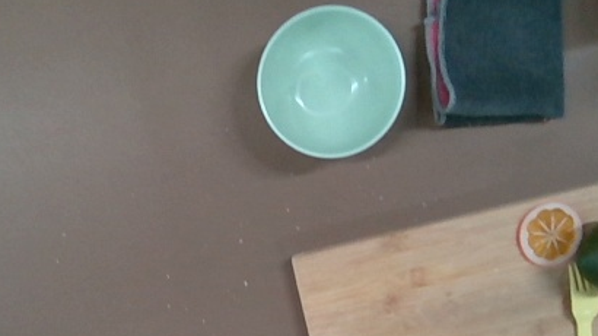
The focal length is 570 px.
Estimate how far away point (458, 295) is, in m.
0.524
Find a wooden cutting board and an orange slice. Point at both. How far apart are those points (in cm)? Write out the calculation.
Wooden cutting board: at (442, 335), depth: about 53.1 cm
Orange slice: at (550, 228), depth: about 50.8 cm
Gap across the image: about 13.5 cm
Depth gap = 53.1 - 50.8 = 2.3 cm
Straight-line distance = sqrt(gap across the image^2 + depth gap^2) = sqrt(13.5^2 + 2.3^2) = 13.7 cm
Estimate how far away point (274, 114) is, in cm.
48.2
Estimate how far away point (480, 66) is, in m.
0.478
